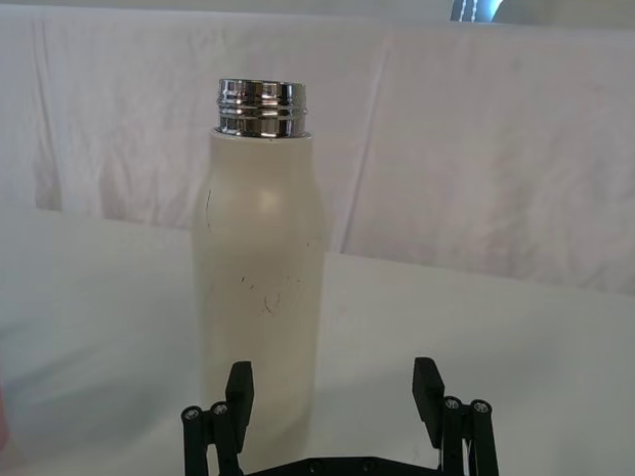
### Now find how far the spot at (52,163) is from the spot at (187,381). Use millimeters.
574

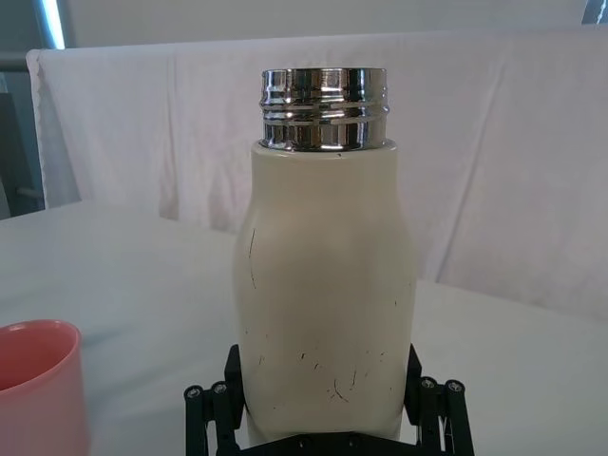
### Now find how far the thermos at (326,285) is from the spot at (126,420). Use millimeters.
237

